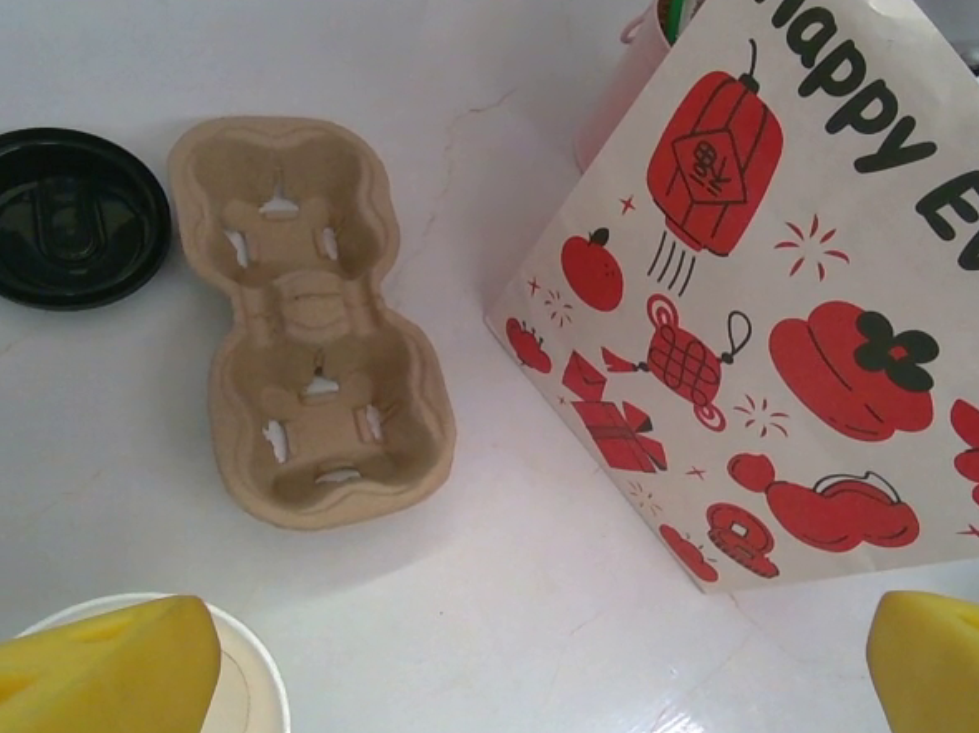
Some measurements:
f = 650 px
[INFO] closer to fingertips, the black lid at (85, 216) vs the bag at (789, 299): bag
